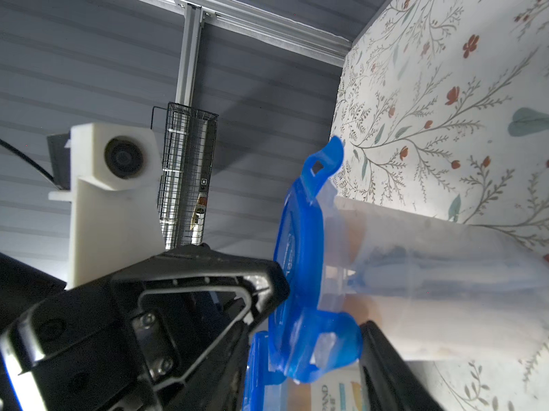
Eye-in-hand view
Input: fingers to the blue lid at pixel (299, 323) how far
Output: 1.4 centimetres
